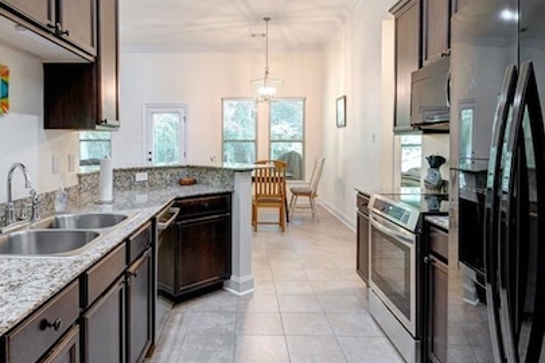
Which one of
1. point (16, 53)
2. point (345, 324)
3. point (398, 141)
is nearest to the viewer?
point (16, 53)

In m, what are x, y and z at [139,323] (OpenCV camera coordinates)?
(-0.70, 0.73, 2.08)

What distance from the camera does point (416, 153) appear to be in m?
4.06

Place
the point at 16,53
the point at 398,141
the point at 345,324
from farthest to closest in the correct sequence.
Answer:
the point at 398,141, the point at 345,324, the point at 16,53

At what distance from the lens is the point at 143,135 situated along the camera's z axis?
778 centimetres

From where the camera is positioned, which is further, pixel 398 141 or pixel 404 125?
pixel 398 141

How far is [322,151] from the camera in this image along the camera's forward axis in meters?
8.08

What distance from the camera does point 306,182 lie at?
818 cm

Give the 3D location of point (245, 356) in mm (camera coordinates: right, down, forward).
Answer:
(-171, 1043, 2471)

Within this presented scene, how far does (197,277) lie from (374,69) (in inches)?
129

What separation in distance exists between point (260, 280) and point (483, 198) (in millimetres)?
2754

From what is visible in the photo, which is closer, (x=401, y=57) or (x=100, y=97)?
(x=100, y=97)

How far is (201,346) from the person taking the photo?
2.56m

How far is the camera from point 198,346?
256cm

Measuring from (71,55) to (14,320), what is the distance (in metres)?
1.62

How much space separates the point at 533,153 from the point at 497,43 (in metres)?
0.37

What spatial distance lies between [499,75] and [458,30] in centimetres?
35

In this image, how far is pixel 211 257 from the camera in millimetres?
3306

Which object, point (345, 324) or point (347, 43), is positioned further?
point (347, 43)

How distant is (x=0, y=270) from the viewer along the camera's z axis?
3.99 feet

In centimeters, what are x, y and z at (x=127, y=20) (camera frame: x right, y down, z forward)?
(-237, -262, 621)

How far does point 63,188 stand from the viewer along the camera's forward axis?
2.48 m

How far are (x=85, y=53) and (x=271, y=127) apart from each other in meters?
6.05
